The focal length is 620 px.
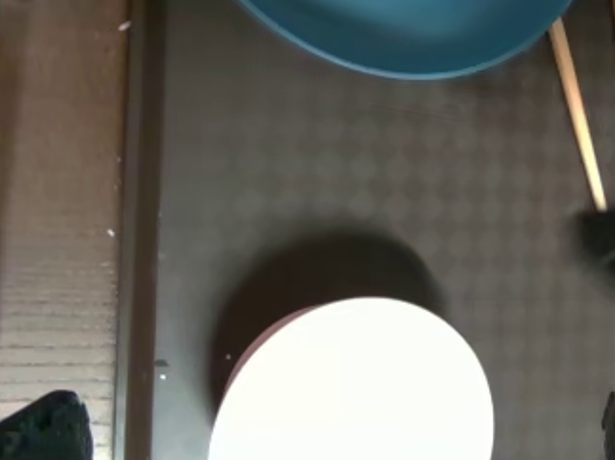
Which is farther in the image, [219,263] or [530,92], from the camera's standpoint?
[530,92]

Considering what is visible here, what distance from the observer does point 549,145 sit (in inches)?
12.46

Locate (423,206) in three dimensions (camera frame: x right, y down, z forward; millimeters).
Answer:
(57, -12, 299)

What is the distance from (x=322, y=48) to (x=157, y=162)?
3.28 inches

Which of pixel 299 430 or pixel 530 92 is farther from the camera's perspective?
pixel 530 92

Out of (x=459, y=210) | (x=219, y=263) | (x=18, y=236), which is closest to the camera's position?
(x=18, y=236)

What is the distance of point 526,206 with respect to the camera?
12.39 inches

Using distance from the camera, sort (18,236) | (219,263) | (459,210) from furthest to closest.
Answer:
1. (459,210)
2. (219,263)
3. (18,236)

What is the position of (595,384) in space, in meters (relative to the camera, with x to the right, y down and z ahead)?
(0.159, 0.085, 0.334)

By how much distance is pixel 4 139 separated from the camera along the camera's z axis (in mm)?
245

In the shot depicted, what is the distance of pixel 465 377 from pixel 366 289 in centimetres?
6.0

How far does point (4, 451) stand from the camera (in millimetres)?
77

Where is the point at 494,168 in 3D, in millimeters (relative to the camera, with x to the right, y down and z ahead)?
(95, -31, 308)

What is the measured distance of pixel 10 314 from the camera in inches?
9.85

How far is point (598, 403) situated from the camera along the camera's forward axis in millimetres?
336

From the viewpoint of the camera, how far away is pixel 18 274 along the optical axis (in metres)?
0.250

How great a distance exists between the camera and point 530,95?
31.1 cm

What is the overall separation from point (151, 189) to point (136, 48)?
0.191 feet

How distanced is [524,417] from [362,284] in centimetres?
11.9

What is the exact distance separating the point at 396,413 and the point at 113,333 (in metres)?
0.130

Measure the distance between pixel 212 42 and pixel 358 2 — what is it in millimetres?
70

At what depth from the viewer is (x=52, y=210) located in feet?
0.825

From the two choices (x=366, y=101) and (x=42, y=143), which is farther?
(x=366, y=101)
